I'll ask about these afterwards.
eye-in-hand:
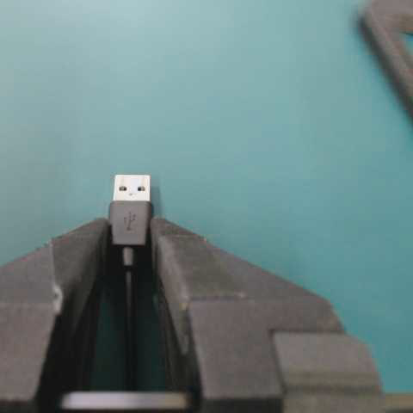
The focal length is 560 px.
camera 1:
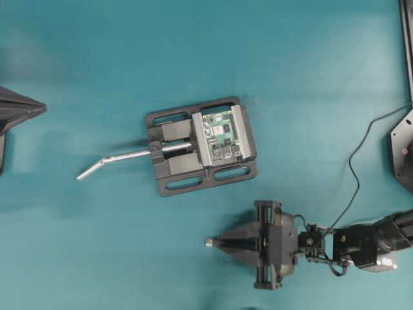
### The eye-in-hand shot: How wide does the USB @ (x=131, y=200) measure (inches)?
0.5 in or so.

